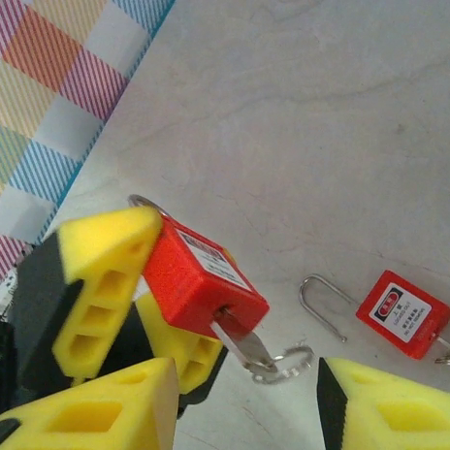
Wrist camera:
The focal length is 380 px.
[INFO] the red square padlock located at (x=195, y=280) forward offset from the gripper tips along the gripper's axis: 3.3 centimetres
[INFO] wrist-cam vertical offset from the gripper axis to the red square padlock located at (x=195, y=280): Up by 0.7 centimetres
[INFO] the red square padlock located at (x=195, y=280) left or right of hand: Left
